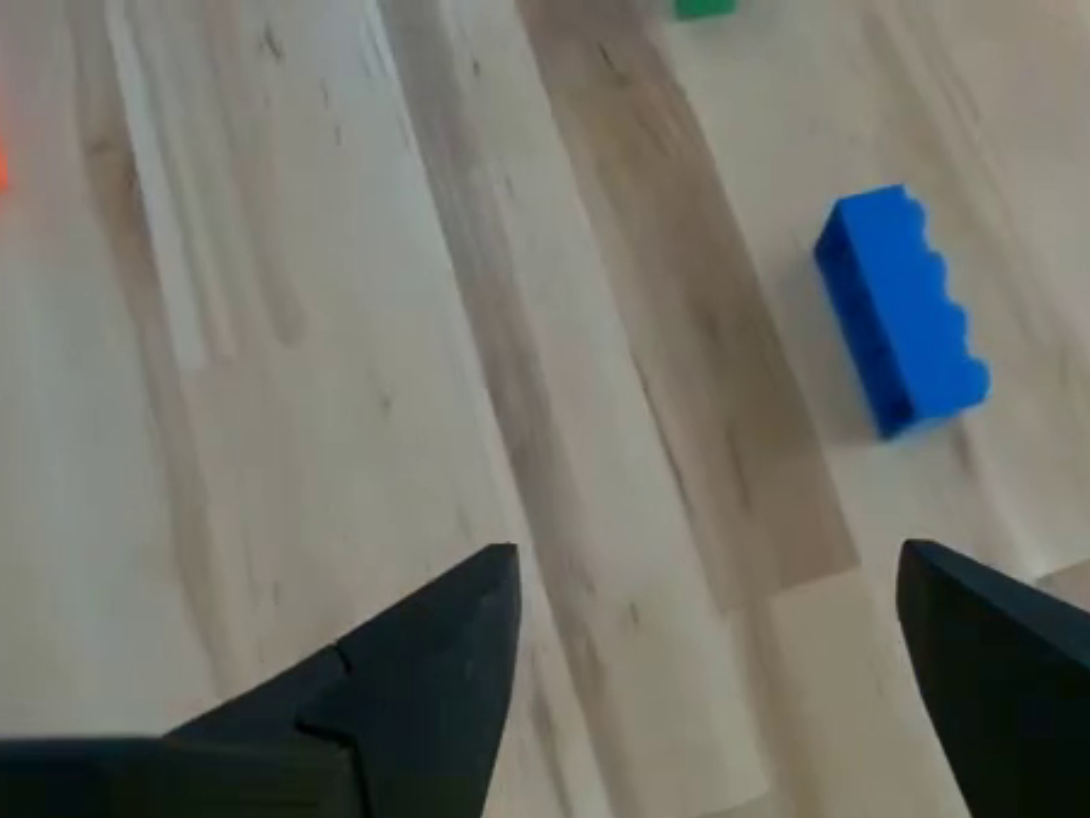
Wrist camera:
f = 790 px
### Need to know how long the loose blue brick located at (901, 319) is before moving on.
6.4 centimeters or so.

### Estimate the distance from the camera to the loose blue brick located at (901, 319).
Depth: 20.6 centimeters.

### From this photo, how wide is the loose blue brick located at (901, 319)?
3.2 centimeters wide.

